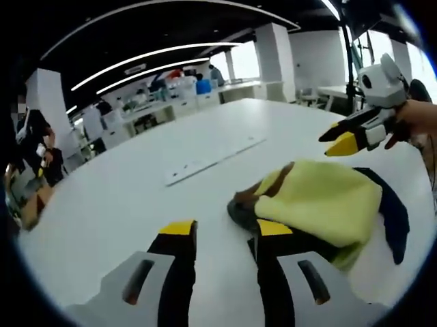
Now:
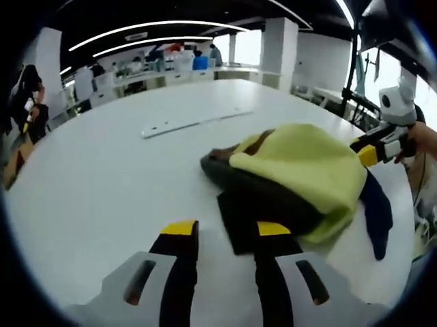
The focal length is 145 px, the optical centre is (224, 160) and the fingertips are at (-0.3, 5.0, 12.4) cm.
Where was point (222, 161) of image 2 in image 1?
[248, 211]
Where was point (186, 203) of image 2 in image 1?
[218, 247]
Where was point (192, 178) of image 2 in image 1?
[221, 224]
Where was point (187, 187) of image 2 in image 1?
[218, 233]
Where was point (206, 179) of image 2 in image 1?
[235, 224]
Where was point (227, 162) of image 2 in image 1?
[253, 212]
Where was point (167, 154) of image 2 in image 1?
[193, 202]
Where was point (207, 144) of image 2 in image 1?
[230, 185]
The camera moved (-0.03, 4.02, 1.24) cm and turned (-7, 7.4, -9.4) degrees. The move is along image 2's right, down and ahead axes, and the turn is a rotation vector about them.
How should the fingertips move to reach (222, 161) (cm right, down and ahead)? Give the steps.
In image 1: (248, 211)
Lens distortion: too large to triangulate
Depth ~ 16.0 cm
Right of the camera = (x - centre x) * depth / focal length = (222 - 224) * 16.0 / 145 = -0.2 cm
Down from the camera = (y - centre y) * depth / focal length = (161 - 160) * 16.0 / 145 = 0.1 cm
Offset = (right, down, depth) - fingertips = (-0.2, 0.1, 16.0) - (-0.3, 5.0, 12.4) = (0.1, -4.9, 3.6) cm
Between the fingers? no
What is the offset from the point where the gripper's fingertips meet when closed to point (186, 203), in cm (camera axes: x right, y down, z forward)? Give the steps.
In image 1: (218, 247)
Lens distortion: too large to triangulate
Depth ~ 15.7 cm
Right of the camera ~ -4.3 cm
Down from the camera ~ 4.9 cm
Offset = (right, down, depth) - fingertips = (-4.3, 4.9, 15.7) - (-0.3, 5.0, 12.4) = (-4.0, -0.1, 3.3) cm
Between the fingers? no
